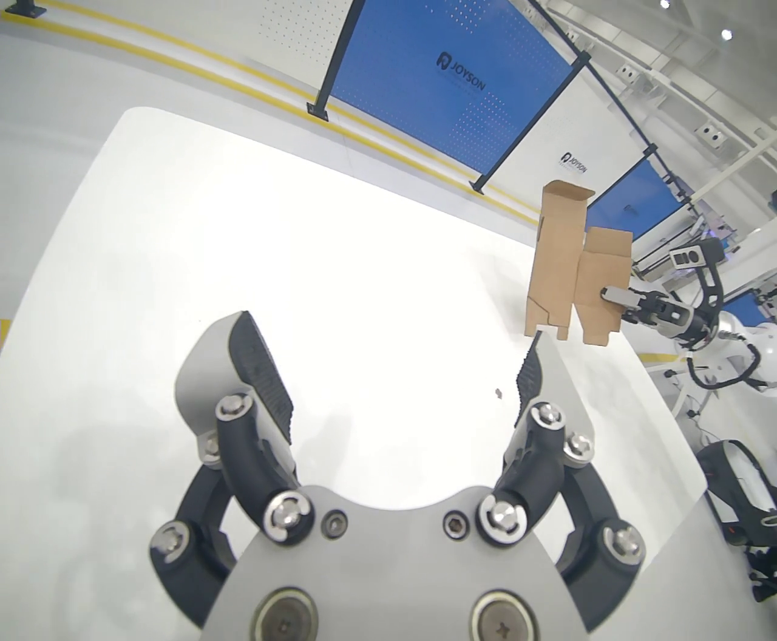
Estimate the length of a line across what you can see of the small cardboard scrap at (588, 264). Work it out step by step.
Actual size ≈ 14.6 cm
Opposite edges: (534, 256), (630, 270)
Apparent size = √((630 - 534)² + (270 - 256)²) = 97 px
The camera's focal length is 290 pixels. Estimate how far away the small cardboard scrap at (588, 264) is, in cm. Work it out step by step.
Distance = focal length × actual size / apparent size = 290 × 14.6 / 97 = 43.6 cm
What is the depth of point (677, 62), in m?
3.851
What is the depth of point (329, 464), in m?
0.208
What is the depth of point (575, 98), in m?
2.063
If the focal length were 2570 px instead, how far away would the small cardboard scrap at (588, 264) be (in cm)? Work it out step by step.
Distance = focal length × actual size / apparent size = 2570 × 14.6 / 97 = 386.8 cm
